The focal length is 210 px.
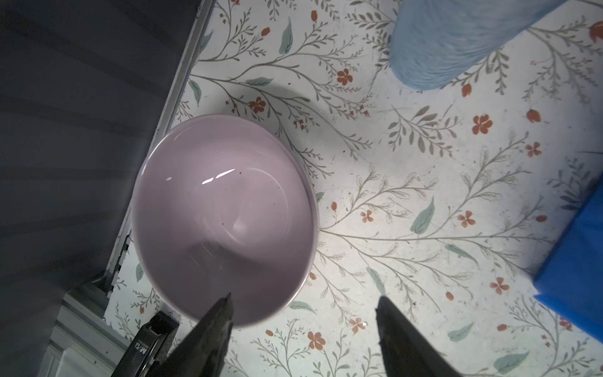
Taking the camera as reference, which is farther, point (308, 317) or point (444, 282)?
point (308, 317)

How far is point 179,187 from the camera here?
0.673 feet

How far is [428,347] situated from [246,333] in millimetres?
223

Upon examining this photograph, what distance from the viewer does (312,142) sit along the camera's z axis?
212 millimetres

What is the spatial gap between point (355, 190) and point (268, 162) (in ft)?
0.303

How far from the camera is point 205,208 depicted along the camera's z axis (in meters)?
0.237

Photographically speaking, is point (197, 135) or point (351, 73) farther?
point (351, 73)

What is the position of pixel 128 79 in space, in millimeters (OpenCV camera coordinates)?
(-192, -114, 235)

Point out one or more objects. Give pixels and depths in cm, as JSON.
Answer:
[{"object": "blue tumbler", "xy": [457, 42], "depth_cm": 12.0}, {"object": "lilac bowl", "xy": [225, 215], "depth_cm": 23.3}]

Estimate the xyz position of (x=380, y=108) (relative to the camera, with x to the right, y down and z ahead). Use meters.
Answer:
(0.074, -0.071, 0.200)

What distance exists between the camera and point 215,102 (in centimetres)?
22.8

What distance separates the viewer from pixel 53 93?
18.5 centimetres

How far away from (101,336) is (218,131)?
307 millimetres

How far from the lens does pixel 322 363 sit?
0.222 metres

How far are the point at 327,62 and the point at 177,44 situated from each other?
0.200m

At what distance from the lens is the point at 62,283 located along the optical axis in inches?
10.61

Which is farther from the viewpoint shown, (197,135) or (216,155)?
(216,155)

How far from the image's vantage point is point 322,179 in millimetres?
213
